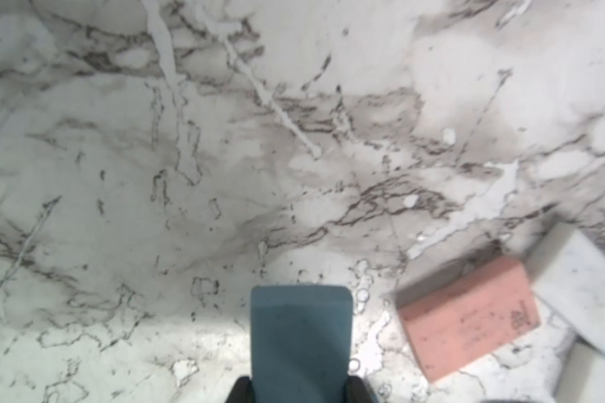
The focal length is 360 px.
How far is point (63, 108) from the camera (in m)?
0.099
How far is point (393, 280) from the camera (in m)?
0.121
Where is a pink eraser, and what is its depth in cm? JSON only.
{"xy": [469, 317], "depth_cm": 11.7}
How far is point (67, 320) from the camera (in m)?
0.110
